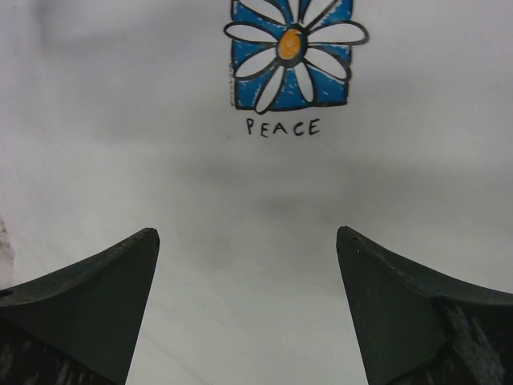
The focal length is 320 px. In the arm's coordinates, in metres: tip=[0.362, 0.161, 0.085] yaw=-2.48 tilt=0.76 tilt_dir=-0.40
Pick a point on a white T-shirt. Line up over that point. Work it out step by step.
White T-shirt: at (205, 122)
Spot straight below the gripper: (291, 203)
Gap right in the picture ≈ -0.062 m
Gap up in the picture ≈ 0.052 m
Picture right, in the arm's axes = (cos(yaw), sin(yaw)) = (cos(-2.48), sin(-2.48)) = (-0.789, -0.614)
Picture up, in the arm's axes = (-sin(yaw), cos(yaw)) = (0.614, -0.789)
Move = gap right × picture right + gap up × picture up = -0.062 × (-0.789, -0.614) + 0.052 × (0.614, -0.789) = (0.081, -0.003) m
New position = tip + move = (0.362, 0.161) + (0.081, -0.003) = (0.443, 0.158) m
Length of the move = √(0.081² + (-0.003)²) = 0.081 m
Lined up before the move (within 0.02 m)? 0.081 ≥ 0.02, so no
